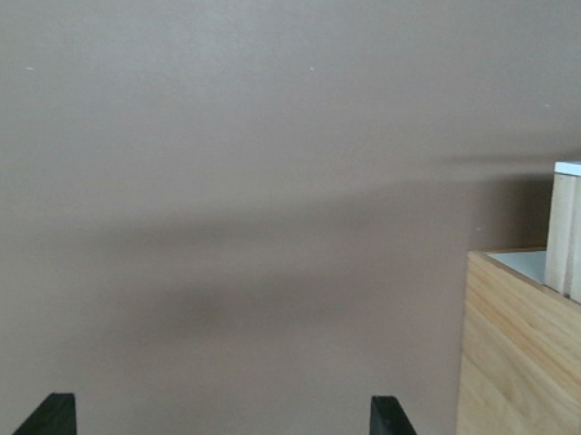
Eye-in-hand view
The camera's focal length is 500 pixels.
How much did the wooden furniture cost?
Can't tell from the photo.
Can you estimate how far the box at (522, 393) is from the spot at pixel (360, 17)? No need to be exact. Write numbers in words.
Thirty-nine centimetres
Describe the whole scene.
A smooth greyish-brown wall with soft shadows and a few tiny pale marks fills most of the view. At the lower right is a light wood-grain box-like piece, with a pale upright piece with a white top at its upper right. Two dark gripper tips poke in from the bottom edge.
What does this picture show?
It shows a plain greyish-brown wall with part of a light wooden piece of furniture at the right and two dark gripper tips at the bottom edge.
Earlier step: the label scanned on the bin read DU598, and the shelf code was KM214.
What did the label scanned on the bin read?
The bin label read DU598.
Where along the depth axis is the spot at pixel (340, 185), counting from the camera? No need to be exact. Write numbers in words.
Fifty-three centimetres
